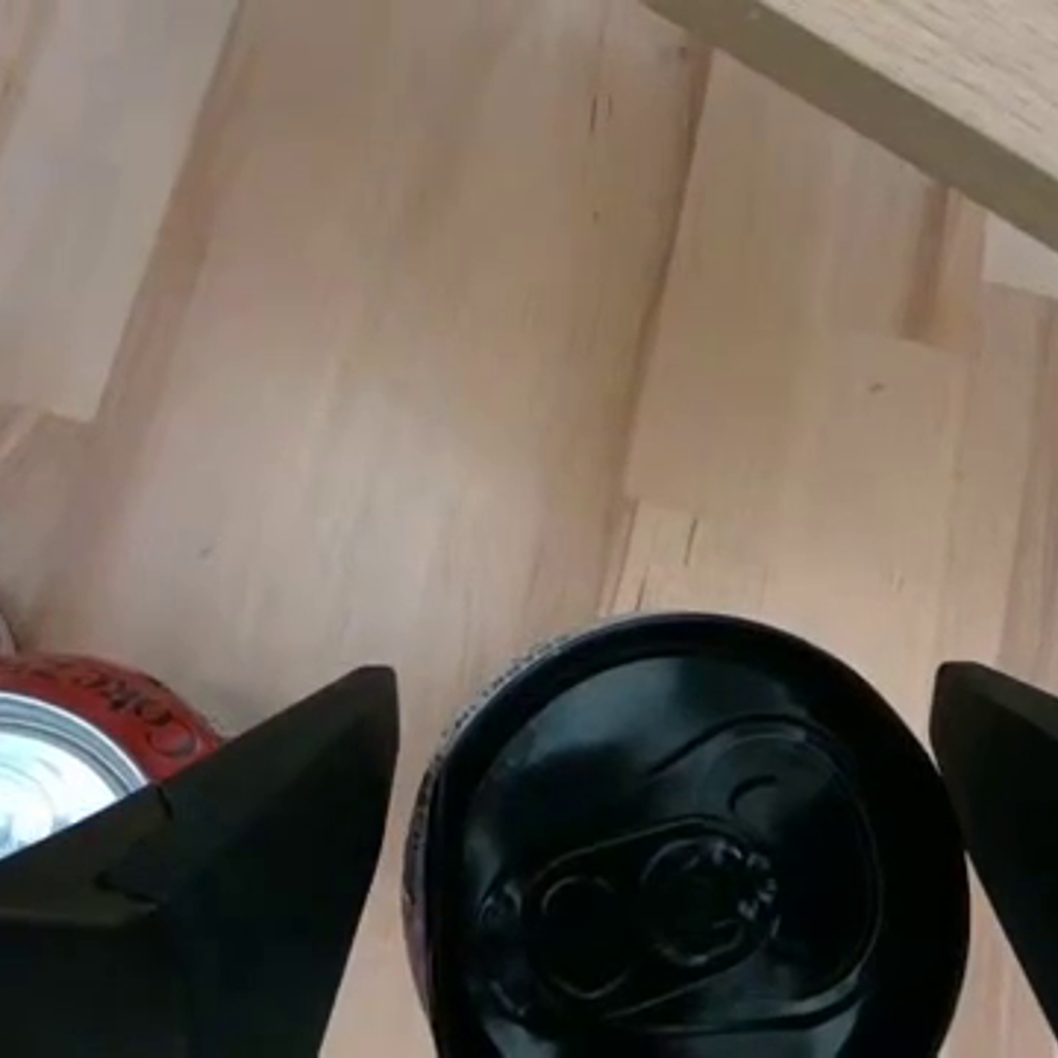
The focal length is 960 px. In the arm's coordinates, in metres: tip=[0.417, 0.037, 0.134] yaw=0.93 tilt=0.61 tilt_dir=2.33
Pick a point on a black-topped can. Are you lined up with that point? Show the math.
Black-topped can: pixel (689, 856)
Spot straight below the gripper: (678, 697)
Gap right in the image ≈ -0.002 m
Gap up in the image ≈ -0.016 m
Image right, in the arm's axes = (cos(yaw), sin(yaw)) = (cos(0.93), sin(0.93)) = (0.598, 0.802)
Image up, in the arm's axes = (-sin(yaw), cos(yaw)) = (-0.802, 0.598)
Move = gap right * image right + gap up * image up = -0.002 * (0.598, 0.802) + (-0.016) * (-0.802, 0.598) = (0.012, -0.011) m
New position = tip + move = (0.417, 0.037) + (0.012, -0.011) = (0.429, 0.026) m
Length of the move = sqrt(0.012^2 + (-0.011)^2) = 0.016 m
Lined up (within 0.02 m)? 0.016 < 0.02, so yes
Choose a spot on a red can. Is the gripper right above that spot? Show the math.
Red can: pixel (95, 689)
Spot straight below the gripper: (678, 697)
Gap right in the image ≈ -0.075 m
Gap up in the image ≈ 0.002 m
Image right, in the arm's axes = (cos(yaw), sin(yaw)) = (cos(0.93), sin(0.93)) = (0.598, 0.802)
Image up, in the arm's axes = (-sin(yaw), cos(yaw)) = (-0.802, 0.598)
Move = gap right * image right + gap up * image up = -0.075 * (0.598, 0.802) + 0.002 * (-0.802, 0.598) = (-0.046, -0.059) m
New position = tip + move = (0.417, 0.037) + (-0.046, -0.059) = (0.371, -0.022) m
Length of the move = sqrt((-0.046)^2 + (-0.059)^2) = 0.075 m
Lined up (within 0.02 m)? 0.075 >= 0.02, so no
